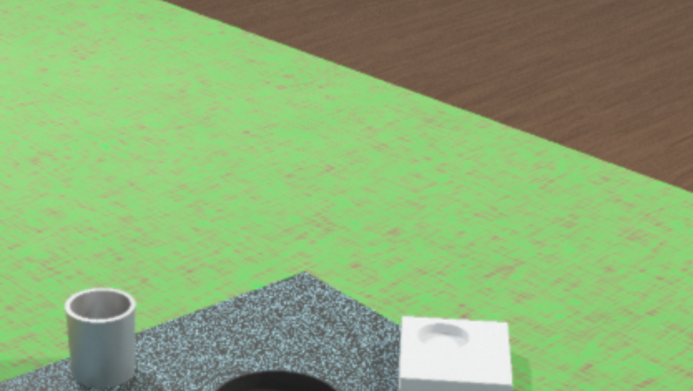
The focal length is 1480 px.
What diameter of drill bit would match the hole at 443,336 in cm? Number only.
3.6
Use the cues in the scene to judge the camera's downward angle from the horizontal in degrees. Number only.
24
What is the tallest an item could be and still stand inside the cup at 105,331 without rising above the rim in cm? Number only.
4.9
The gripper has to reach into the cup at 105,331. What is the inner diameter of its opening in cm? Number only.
4.1
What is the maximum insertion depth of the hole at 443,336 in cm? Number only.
0.8
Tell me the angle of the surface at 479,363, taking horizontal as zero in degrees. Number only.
0
